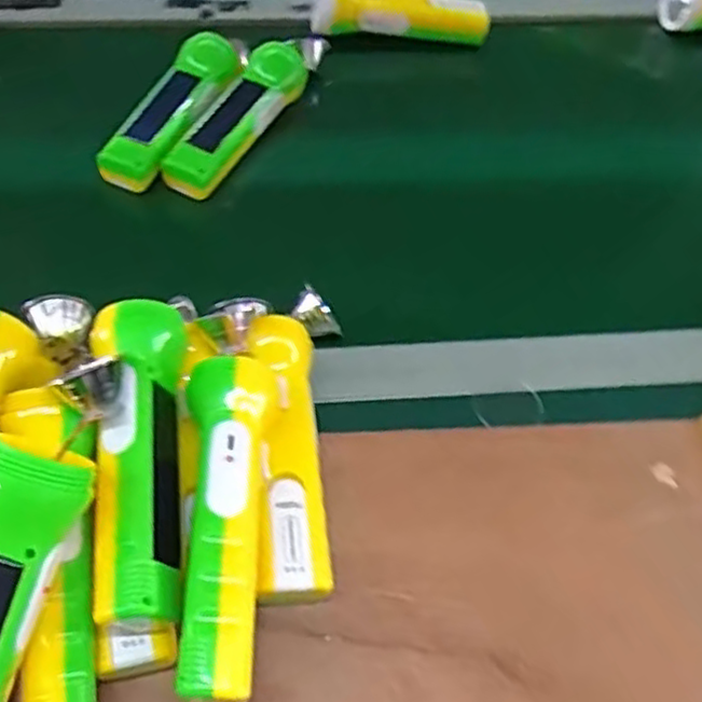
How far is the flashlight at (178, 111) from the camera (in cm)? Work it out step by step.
Edge pixels: (227, 38), (111, 184)
Real size ≈ 15.5 cm
Size in pixels = √((227 − 111)² + (184 − 38)²) = 186 px
Focal length ≈ 760 px
Distance = focal length × real size ÷ size in pixels = 760 × 15.5 ÷ 186 = 63.3 cm
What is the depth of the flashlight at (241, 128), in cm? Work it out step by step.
Edge pixels: (298, 46), (177, 192)
Real size ≈ 15.7 cm
Size in pixels = √((298 − 177)² + (192 − 46)²) = 190 px
Distance = focal length × real size ÷ size in pixels = 760 × 15.7 ÷ 190 = 62.8 cm
